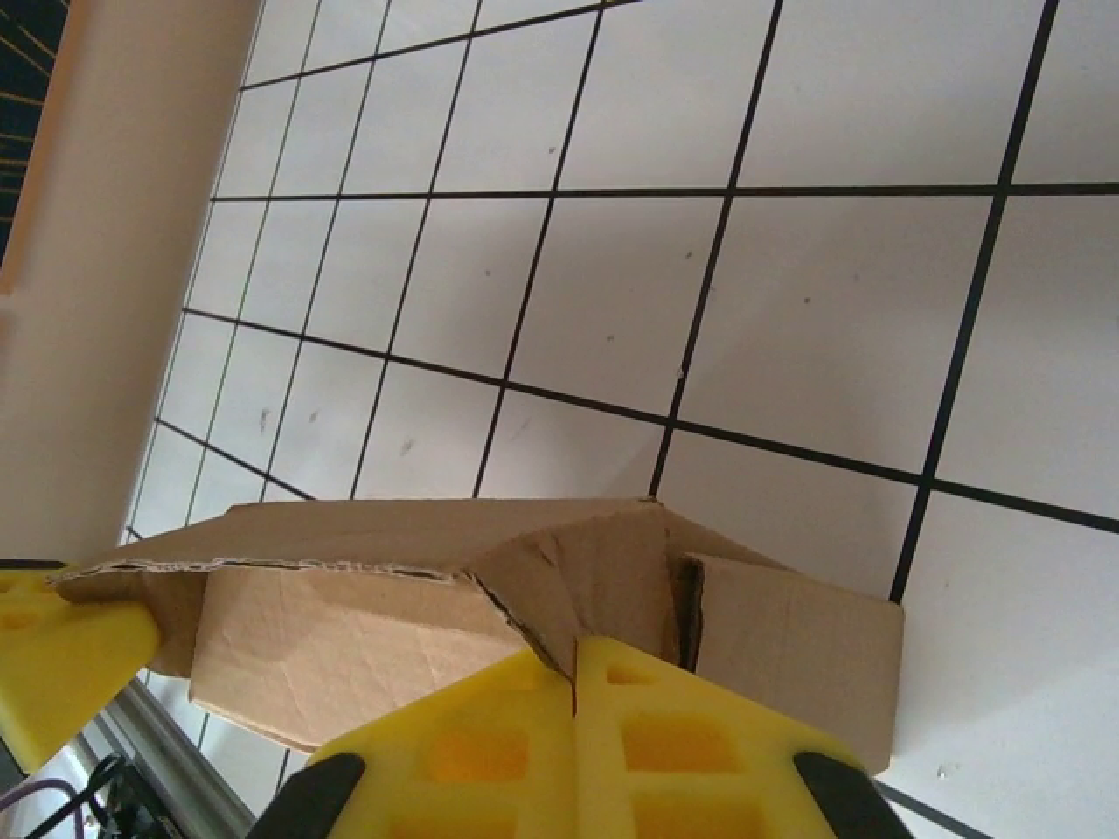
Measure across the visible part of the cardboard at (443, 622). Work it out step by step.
Real span: about 22.1 cm
Edge pixels: (155, 612), (899, 640)
Apparent span = sqrt((899 - 155)^2 + (640 - 612)^2) = 745 px
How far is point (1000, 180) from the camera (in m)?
0.227
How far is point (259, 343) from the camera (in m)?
0.513
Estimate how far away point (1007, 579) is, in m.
0.210
